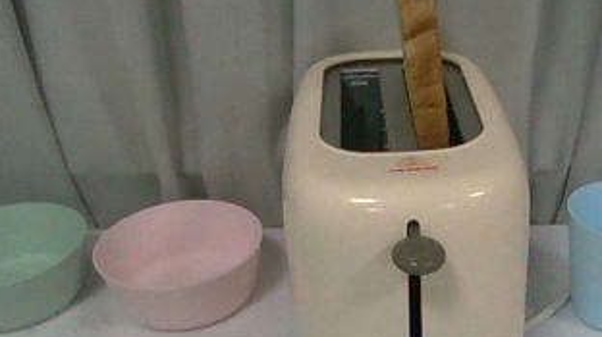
[request] In the camera's frame, what displacement brings the pink bowl at (178, 259) to where the cream toaster at (406, 237) is? Give left/right, up/down and forward/back.
[a] 0.170 m right; 0.022 m up; 0.235 m back
[b] 0.170 m right; 0.022 m down; 0.235 m back
[c] 0.170 m left; 0.022 m down; 0.235 m back
[d] 0.170 m left; 0.022 m up; 0.235 m back
[reply] a
[request] Can you tell me if the pink bowl at (178, 259) is too wide for a gripper that opens to 0.05 m?
[a] No
[b] Yes
[reply] b
